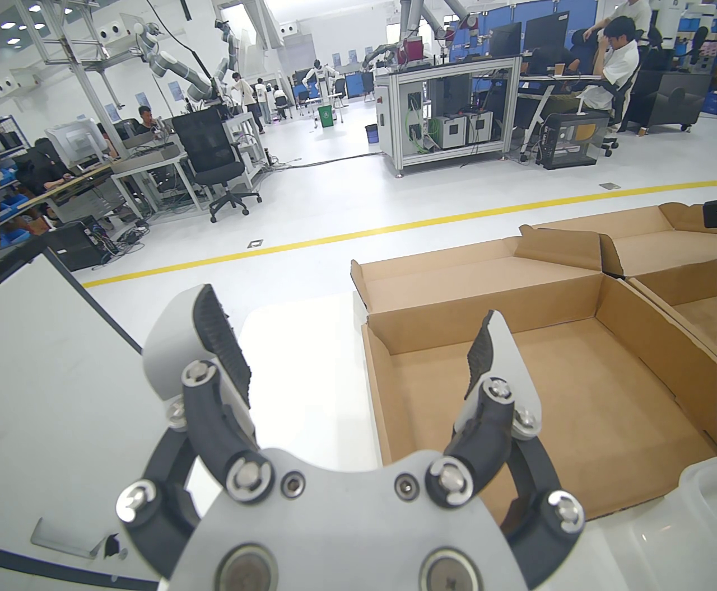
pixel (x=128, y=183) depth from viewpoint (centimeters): 336
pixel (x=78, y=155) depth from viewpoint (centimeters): 285
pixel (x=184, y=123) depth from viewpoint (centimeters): 259
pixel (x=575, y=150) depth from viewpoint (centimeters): 245
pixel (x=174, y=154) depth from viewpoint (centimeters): 290
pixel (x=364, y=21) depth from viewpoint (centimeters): 450
